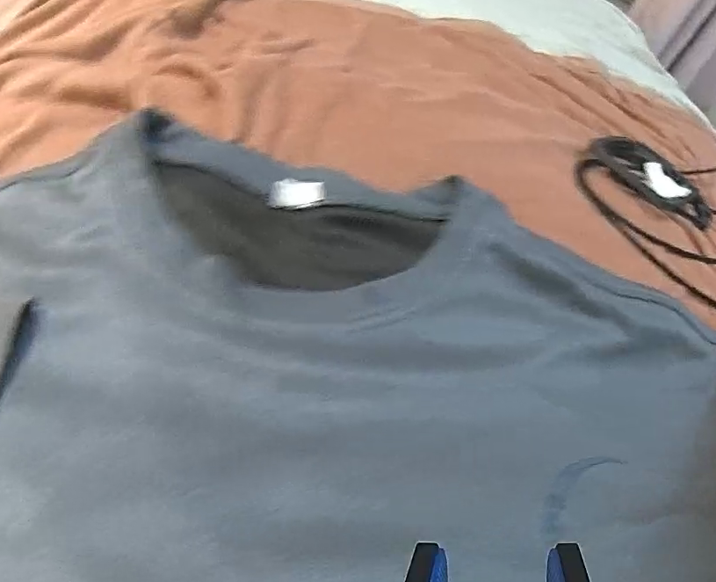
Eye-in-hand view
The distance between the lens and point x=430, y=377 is 22.9 cm.
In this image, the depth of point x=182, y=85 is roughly 29.2 cm.
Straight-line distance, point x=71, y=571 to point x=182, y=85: 25.3 cm.
